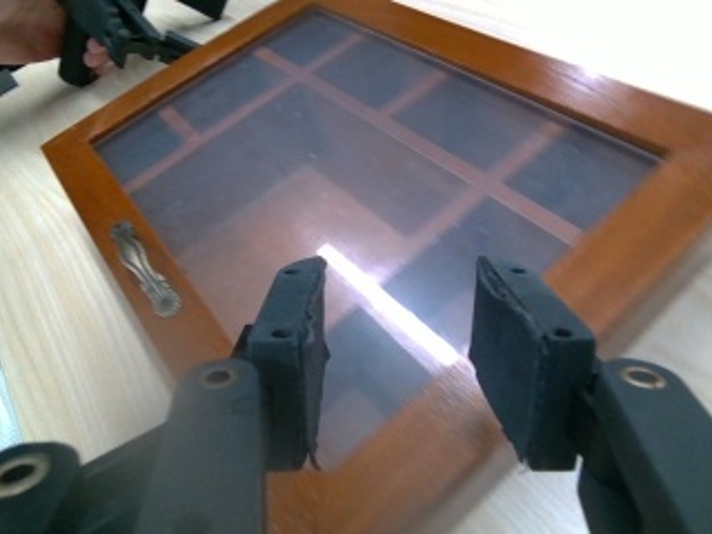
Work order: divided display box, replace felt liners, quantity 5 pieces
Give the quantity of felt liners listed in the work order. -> 5 pieces
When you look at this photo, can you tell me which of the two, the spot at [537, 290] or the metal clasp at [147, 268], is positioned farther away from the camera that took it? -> It's the metal clasp at [147, 268].
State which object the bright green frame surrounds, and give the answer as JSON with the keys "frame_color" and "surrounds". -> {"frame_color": "brown, not bright green", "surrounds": "a clear panel"}
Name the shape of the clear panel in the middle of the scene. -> Rectangular
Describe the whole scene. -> A brown, wood-framed piece with a clear panel and divided sections beneath it lies on a light wood-grain surface, with an ornate metal fitting on one side of the frame. Two dark gripper fingers reach in from the bottom, and a bright streak of light reflects off the panel. Part of a hand and another dark device are visible at the top left.
